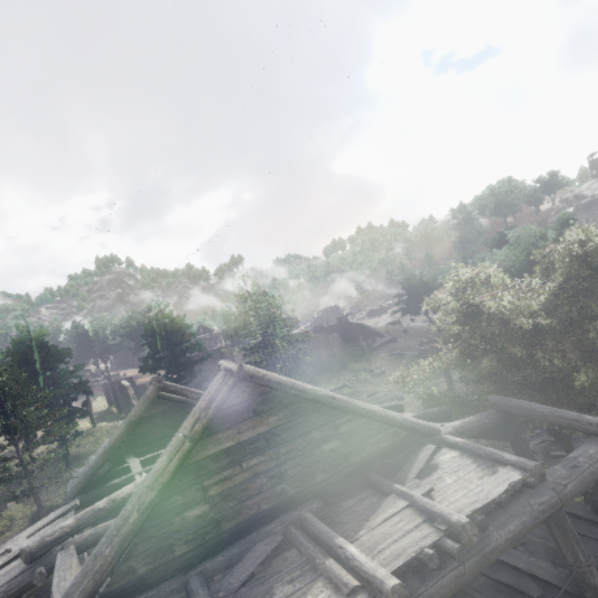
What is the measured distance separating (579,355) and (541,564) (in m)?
5.13

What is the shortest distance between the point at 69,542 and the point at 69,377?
82.0 ft

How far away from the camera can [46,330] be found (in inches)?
1227

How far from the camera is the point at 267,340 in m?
25.8

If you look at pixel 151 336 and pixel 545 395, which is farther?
pixel 151 336

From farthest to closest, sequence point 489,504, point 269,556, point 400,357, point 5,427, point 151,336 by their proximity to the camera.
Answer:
point 400,357 > point 151,336 > point 5,427 > point 489,504 > point 269,556

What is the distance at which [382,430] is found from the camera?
9173mm

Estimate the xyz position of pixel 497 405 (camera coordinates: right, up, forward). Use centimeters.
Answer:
(511, -288, 1105)

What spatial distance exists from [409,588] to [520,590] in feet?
12.9

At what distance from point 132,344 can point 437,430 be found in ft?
247

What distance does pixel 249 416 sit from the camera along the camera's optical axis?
308 inches

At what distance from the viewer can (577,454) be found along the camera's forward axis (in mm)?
8730

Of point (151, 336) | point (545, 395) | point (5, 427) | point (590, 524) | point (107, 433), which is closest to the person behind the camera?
point (590, 524)

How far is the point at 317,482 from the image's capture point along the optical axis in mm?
8215

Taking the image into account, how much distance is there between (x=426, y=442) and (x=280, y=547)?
441cm

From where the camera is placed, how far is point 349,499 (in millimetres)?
8118

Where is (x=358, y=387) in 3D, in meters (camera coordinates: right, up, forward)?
(5.95, -9.33, 42.22)

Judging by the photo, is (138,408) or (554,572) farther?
(138,408)

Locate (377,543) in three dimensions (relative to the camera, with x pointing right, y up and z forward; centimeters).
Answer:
(130, -417, 675)

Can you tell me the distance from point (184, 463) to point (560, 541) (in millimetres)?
7212

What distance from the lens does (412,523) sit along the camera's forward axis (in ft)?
23.4

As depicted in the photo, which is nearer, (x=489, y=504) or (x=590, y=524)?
(x=489, y=504)

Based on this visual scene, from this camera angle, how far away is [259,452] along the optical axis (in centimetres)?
778
